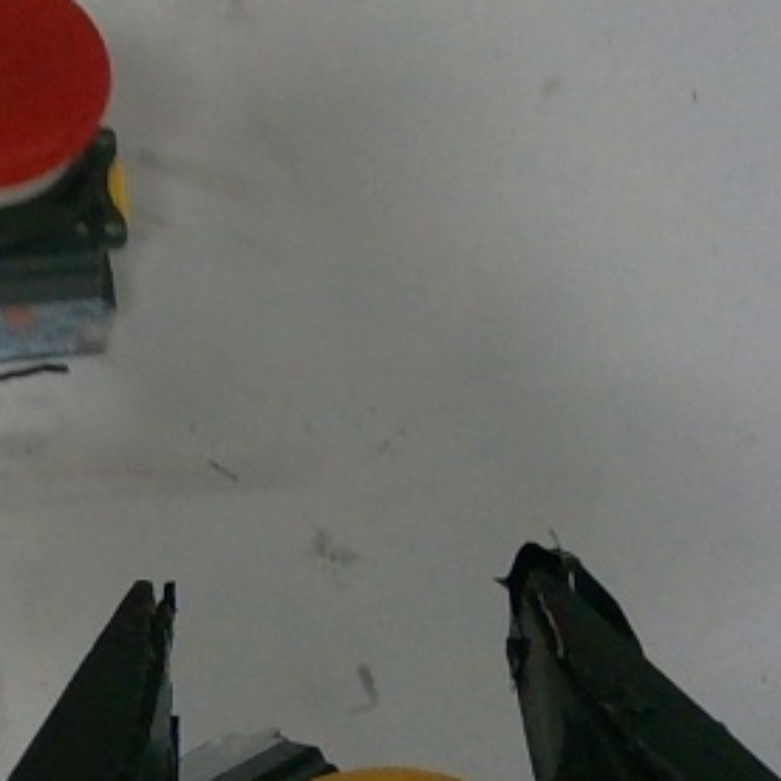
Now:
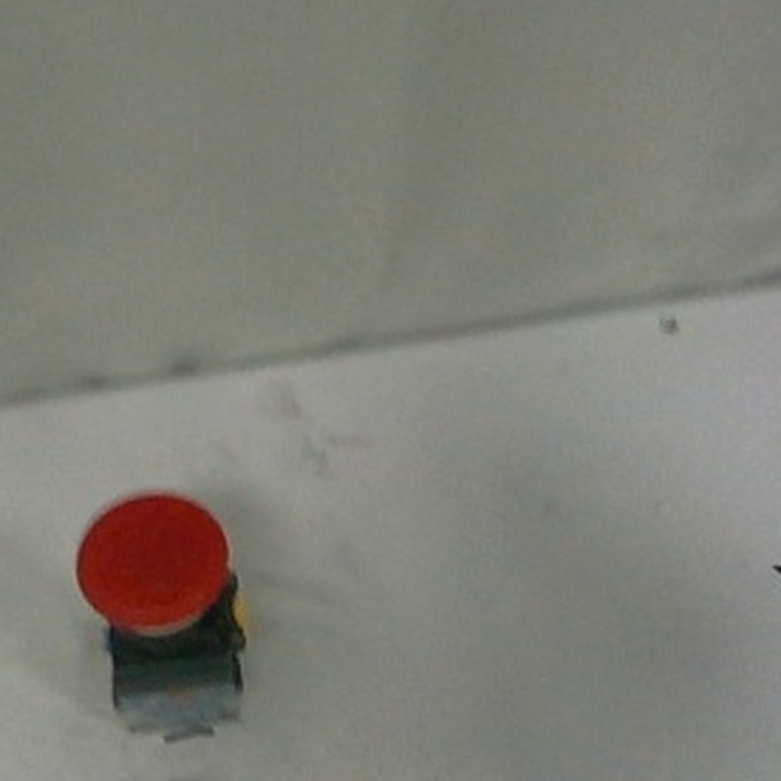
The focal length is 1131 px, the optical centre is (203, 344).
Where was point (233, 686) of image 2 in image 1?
[100, 303]
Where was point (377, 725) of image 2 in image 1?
[305, 367]
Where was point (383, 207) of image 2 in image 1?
out of view
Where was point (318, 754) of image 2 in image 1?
[219, 404]
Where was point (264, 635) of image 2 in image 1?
[146, 236]
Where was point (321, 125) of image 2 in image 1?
out of view
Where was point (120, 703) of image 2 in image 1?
out of view
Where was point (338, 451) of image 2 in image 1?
out of view
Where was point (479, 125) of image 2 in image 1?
out of view
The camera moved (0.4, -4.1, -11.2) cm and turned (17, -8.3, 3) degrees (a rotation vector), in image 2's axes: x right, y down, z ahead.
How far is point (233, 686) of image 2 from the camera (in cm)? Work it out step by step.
In image 1: (100, 303)
Lens distortion: small
With the camera's turn undone = (100, 303) rotated by (-17, 8.3, -3) degrees = (272, 647)
Shift in x = 272 − 233 = 39 px
Pixels from centre = 272 − 203 = 69 px
Depth = (focal length × move right − pixels from centre × move ahead) ÷ shift = (1131 × 0.4 − 69 × (-11.2)) ÷ 39 = (452.4 − (-772.8)) ÷ 39 = 1225.2 ÷ 39 = 31.4 cm
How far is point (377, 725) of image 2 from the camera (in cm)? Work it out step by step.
In image 1: (305, 367)
Lens distortion: small
With the camera's turn undone = (305, 367) rotated by (-17, 8.3, -3) degrees = (495, 710)
Shift in x = 495 − 377 = 118 px
Pixels from centre = 495 − 203 = 292 px
Depth = (focal length × move right − pixels from centre × move ahead) ÷ shift = (1131 × 0.4 − 292 × (-11.2)) ÷ 118 = (452.4 − (-3270.4)) ÷ 118 = 3722.8 ÷ 118 = 31.5 cm
